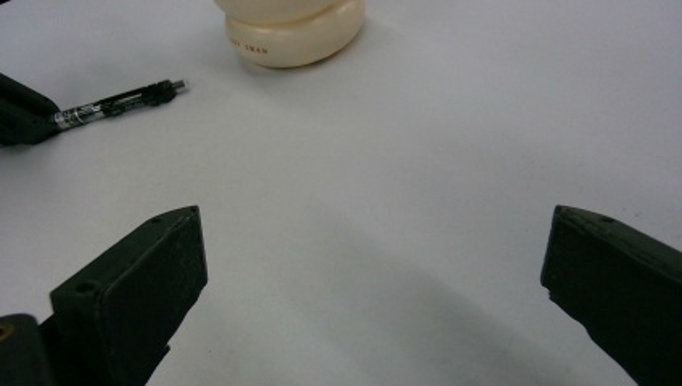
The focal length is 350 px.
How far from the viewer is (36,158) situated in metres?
0.232

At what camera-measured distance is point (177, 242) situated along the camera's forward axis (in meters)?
0.078

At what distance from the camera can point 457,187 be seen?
16.8 centimetres

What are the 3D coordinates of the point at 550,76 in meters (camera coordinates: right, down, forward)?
(0.123, -0.068, 0.203)

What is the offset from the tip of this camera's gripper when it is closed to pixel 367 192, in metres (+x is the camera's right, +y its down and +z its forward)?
(0.005, -0.007, 0.061)

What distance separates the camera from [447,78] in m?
0.216

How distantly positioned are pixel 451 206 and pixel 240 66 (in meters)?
0.187

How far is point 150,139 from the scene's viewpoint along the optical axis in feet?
0.738

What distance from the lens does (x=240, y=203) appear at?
0.182 metres

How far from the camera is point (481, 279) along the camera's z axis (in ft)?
0.461

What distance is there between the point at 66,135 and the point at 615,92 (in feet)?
1.128

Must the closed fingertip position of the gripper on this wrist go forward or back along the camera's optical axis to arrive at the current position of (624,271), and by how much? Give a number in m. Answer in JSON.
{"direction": "back", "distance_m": 0.045}

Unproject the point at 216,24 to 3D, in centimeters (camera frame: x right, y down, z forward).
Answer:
(-10.8, -14.6, 30.2)

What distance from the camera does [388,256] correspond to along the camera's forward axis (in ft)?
0.498

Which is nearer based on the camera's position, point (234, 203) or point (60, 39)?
point (234, 203)

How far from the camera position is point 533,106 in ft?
0.625

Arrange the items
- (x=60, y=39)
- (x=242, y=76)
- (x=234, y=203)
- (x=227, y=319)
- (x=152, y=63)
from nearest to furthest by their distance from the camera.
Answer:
(x=227, y=319) < (x=234, y=203) < (x=242, y=76) < (x=152, y=63) < (x=60, y=39)

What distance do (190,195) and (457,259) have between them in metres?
0.140

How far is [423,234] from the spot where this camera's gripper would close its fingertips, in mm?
53

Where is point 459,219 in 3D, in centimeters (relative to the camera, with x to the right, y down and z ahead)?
(5.3, 1.2, 15.7)

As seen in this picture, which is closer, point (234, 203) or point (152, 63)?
point (234, 203)

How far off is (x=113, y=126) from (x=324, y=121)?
0.150m

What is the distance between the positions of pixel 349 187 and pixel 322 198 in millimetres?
15

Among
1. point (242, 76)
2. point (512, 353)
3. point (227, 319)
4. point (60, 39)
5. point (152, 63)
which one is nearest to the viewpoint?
point (512, 353)

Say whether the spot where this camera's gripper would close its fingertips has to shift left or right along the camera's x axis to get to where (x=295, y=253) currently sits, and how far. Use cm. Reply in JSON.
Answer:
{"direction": "left", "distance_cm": 2.9}

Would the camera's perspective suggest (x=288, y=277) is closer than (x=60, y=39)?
Yes

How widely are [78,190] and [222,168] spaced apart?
9.1 cm
